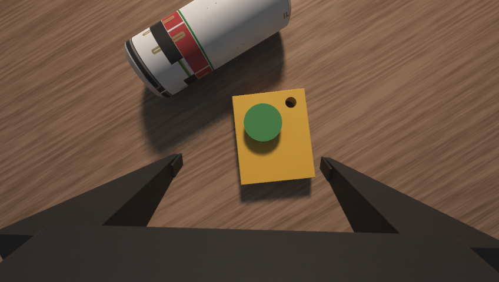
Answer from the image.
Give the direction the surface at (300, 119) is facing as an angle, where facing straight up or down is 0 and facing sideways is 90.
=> 0°
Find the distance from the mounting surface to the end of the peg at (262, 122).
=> 0.9 centimeters
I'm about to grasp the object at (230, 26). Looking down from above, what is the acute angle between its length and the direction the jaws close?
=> 33°
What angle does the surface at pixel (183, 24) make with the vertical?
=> 88°
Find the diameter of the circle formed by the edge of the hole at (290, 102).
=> 1.0 centimeters
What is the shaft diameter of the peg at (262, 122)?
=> 3.3 centimeters
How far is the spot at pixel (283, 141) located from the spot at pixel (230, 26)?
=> 10.2 centimeters
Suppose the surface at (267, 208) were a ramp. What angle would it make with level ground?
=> 0°
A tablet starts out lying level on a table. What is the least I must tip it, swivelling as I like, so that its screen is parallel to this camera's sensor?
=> 4°
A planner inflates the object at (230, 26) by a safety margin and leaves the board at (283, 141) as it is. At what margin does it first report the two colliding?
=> 2.8 centimeters
